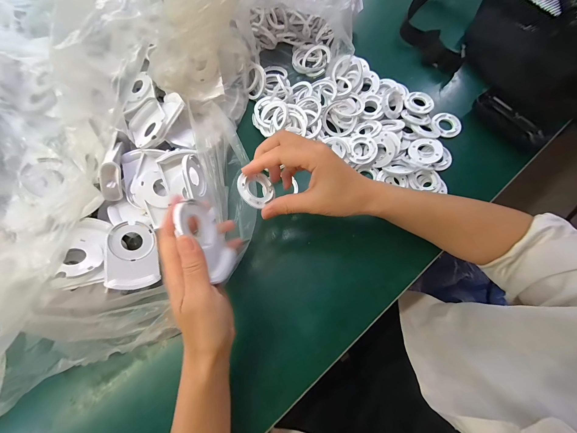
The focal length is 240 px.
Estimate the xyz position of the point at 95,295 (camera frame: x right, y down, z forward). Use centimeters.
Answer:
(-23.4, 9.6, 29.6)

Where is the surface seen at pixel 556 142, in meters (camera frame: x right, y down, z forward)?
(0.478, -0.131, 0.436)

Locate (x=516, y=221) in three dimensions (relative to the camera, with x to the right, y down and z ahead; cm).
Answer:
(26.5, 0.6, 28.4)

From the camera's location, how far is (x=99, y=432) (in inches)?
10.50

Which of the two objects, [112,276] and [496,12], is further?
[496,12]

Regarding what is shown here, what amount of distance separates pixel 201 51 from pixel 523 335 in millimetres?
484

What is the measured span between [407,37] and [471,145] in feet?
0.760

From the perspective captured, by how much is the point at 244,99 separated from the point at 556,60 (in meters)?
0.468

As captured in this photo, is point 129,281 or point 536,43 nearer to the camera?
point 129,281

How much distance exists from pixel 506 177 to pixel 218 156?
0.439m

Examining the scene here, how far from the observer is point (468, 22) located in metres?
0.462

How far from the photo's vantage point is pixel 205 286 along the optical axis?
20.2cm

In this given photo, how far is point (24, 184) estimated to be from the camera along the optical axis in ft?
0.938

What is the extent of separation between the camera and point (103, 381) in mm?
281

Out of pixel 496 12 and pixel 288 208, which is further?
pixel 496 12

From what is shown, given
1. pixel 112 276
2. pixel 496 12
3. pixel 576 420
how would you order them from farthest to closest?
pixel 496 12, pixel 112 276, pixel 576 420

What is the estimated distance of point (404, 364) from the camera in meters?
0.317

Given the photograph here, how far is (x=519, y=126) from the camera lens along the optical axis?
0.381 metres

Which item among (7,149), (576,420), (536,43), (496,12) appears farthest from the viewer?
(496,12)

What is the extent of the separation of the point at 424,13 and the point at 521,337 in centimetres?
60.9

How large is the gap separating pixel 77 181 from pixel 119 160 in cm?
6.2

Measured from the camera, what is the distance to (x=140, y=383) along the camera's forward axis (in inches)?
11.10

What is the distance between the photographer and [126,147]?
36.1 centimetres
